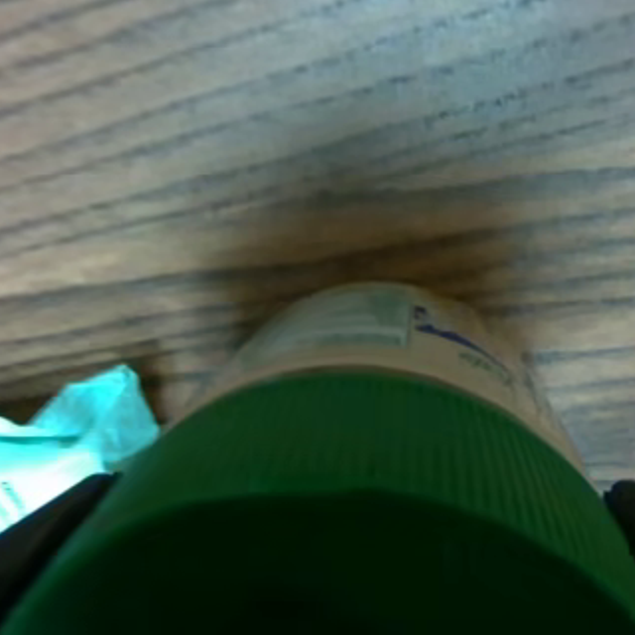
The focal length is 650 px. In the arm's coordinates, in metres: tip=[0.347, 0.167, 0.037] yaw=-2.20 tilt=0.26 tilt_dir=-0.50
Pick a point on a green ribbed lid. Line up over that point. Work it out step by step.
Green ribbed lid: pixel (350, 505)
Where the gripper would land: (377, 408)
Gap right in the image ≈ 0.001 m
Gap up in the image ≈ 0.021 m, ignoring height (the point only appears below the landing spot because of the viewpoint)
Image right, in the arm's axes = (cos(yaw), sin(yaw)) = (cos(-2.20), sin(-2.20)) = (-0.589, -0.808)
Image up, in the arm's axes = (-sin(yaw), cos(yaw)) = (0.808, -0.589)
Move = gap right × image right + gap up × image up = 0.001 × (-0.589, -0.808) + 0.021 × (0.808, -0.589) = (0.016, -0.013) m
Target = tip + move = (0.347, 0.167) + (0.016, -0.013) = (0.363, 0.154) m
Distance to move = √(0.016² + (-0.013)²) = 0.021 m
Lined up before moving (within 0.02 m)? 0.021 ≥ 0.02, so no
